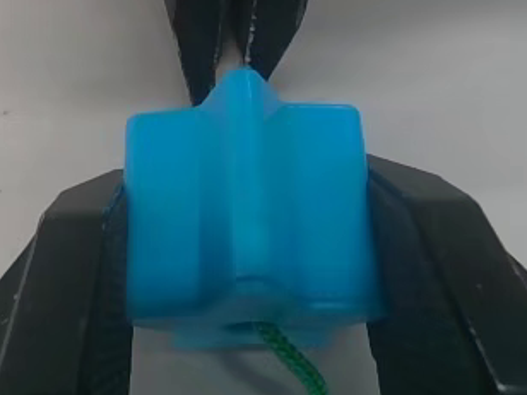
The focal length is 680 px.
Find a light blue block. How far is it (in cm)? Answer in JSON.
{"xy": [243, 183], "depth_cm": 7.8}
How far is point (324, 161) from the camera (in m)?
0.084
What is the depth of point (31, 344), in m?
0.061
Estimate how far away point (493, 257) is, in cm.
6.7
